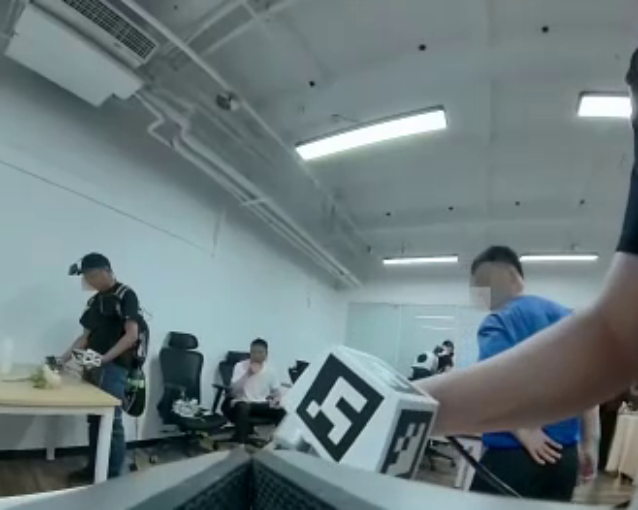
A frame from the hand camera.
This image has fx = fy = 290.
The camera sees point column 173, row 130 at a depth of 2.54 metres.
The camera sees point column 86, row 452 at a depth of 1.63 metres.
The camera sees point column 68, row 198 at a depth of 1.87 metres.
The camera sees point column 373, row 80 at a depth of 2.86 metres.
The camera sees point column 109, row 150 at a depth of 2.24 metres.
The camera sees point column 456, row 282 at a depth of 5.85 metres.
